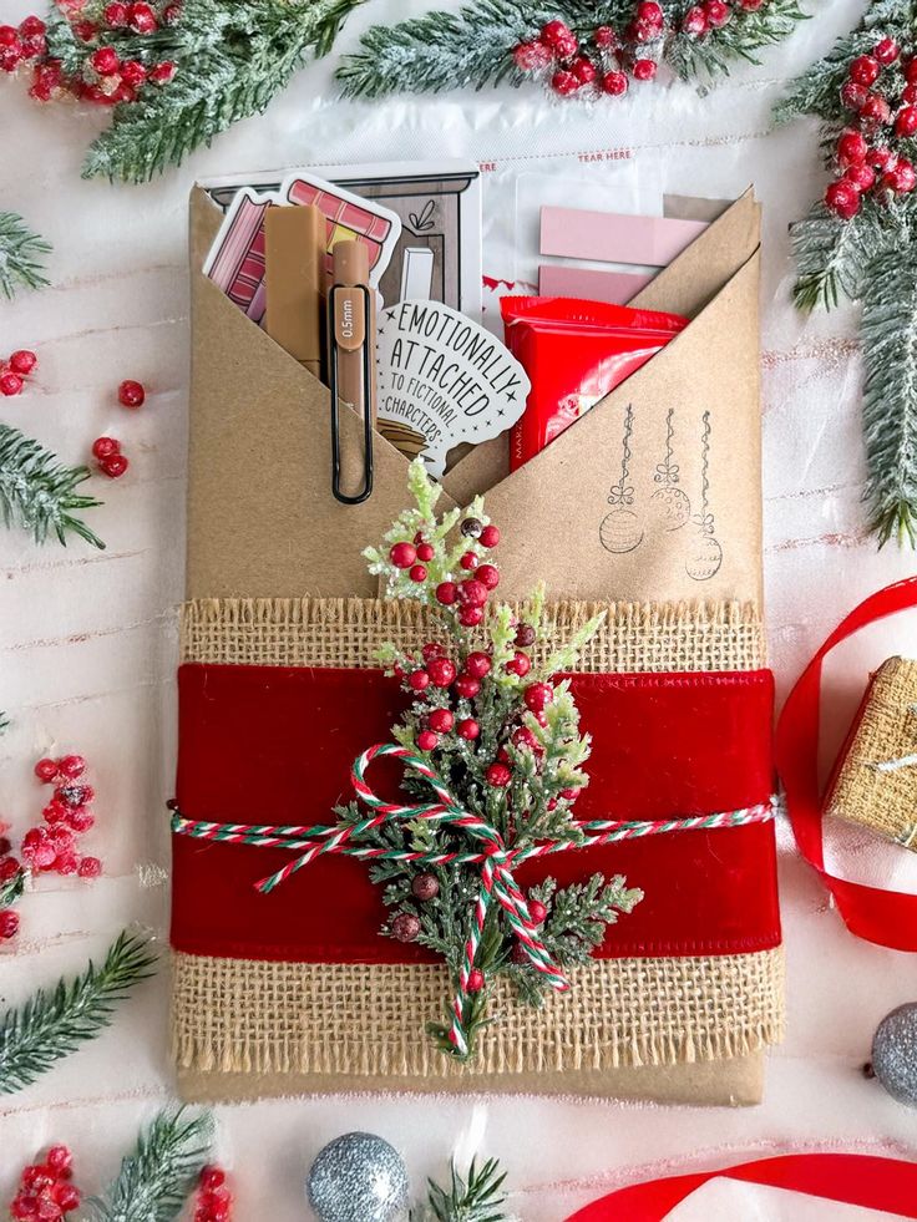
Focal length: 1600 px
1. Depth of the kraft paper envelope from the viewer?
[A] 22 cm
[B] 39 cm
B
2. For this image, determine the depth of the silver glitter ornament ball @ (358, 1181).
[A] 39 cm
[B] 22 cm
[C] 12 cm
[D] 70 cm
A
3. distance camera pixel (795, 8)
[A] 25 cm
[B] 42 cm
B
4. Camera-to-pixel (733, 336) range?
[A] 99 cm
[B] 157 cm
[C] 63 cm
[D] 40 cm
D
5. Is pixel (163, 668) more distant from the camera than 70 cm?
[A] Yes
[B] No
B
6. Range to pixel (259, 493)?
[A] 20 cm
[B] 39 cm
B
